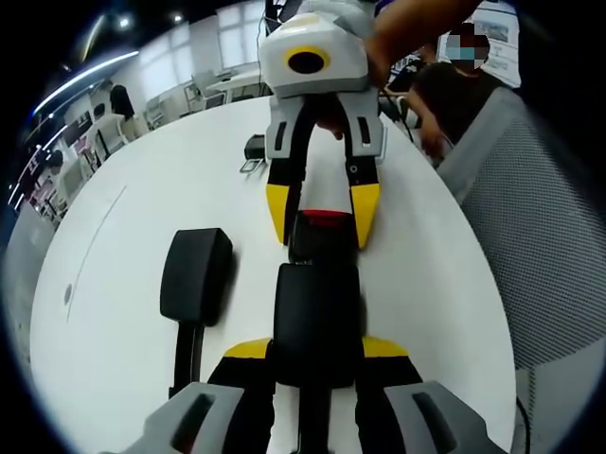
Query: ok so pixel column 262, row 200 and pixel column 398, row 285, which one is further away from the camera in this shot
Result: Pixel column 262, row 200.
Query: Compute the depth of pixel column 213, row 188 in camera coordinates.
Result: 219 mm.
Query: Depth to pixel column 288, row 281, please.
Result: 111 mm.
